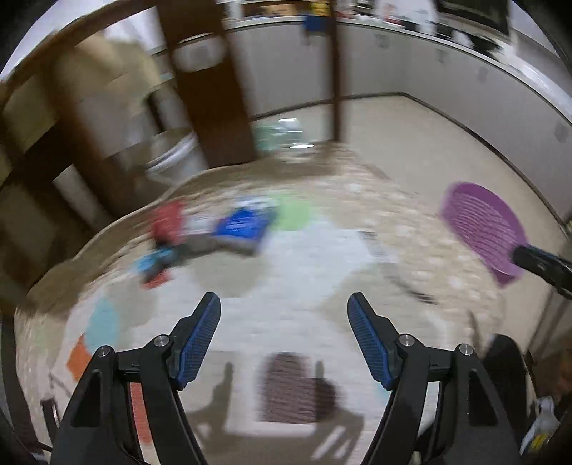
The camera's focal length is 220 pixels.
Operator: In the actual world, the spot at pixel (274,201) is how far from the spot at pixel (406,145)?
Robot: ~121.0 cm
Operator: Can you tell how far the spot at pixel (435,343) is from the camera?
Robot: ~15.9 cm
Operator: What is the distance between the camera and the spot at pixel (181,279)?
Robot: ~24.2 cm
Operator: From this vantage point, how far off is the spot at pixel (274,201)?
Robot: ~30.4 cm
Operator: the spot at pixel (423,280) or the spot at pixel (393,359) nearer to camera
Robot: the spot at pixel (393,359)
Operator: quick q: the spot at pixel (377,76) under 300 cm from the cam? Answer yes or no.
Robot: yes
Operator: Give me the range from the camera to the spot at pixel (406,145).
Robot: ~110.3 cm
